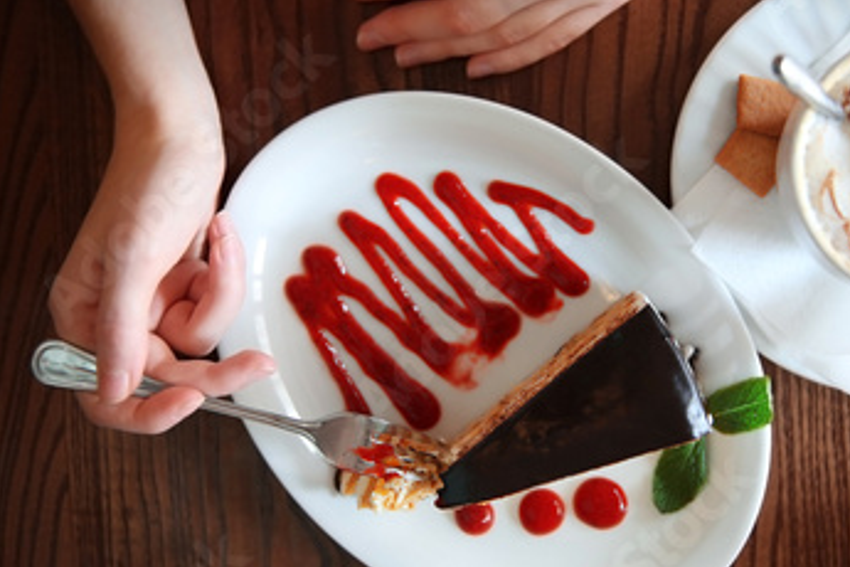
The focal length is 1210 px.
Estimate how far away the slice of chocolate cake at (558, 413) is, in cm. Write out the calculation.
Edges: (435, 499), (709, 416)
True span across the view ≈ 11.2 cm
Span in pixels = √((709 - 435)² + (499 - 416)²) = 286 px
Depth = focal length · true span / span in pixels = 1210 · 11.2 / 286 = 47.4 cm
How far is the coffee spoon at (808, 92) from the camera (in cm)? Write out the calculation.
Edges: (773, 58), (842, 121)
True span across the view ≈ 3.2 cm
Span in pixels = √((842 - 773)² + (121 - 58)²) = 93 px
Depth = focal length · true span / span in pixels = 1210 · 3.2 / 93 = 41.6 cm
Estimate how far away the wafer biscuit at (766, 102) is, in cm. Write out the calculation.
Edges: (736, 91), (795, 106)
True span across the view ≈ 2.3 cm
Span in pixels = √((795 - 736)² + (106 - 91)²) = 61 px
Depth = focal length · true span / span in pixels = 1210 · 2.3 / 61 = 45.6 cm
